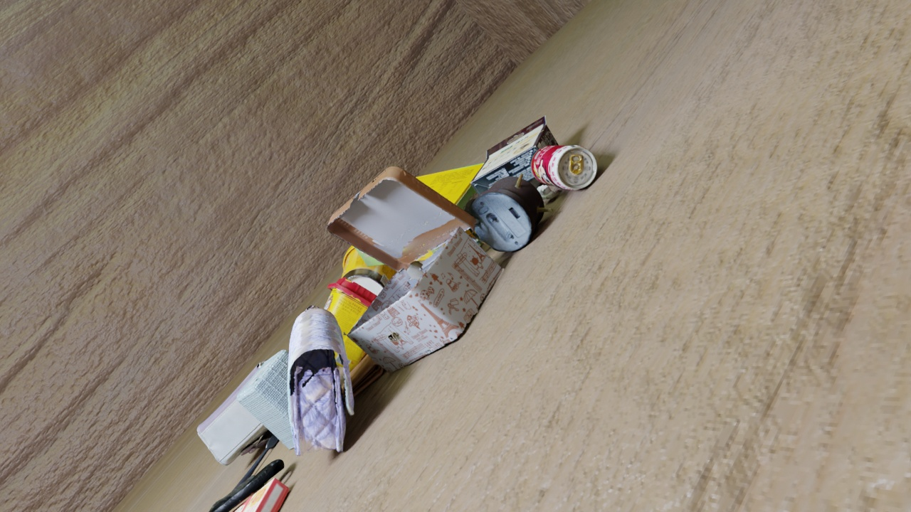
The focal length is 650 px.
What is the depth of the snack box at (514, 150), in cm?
96.5
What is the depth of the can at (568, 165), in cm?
82.2
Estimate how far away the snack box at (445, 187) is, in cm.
105.3
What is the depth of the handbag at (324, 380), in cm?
79.9
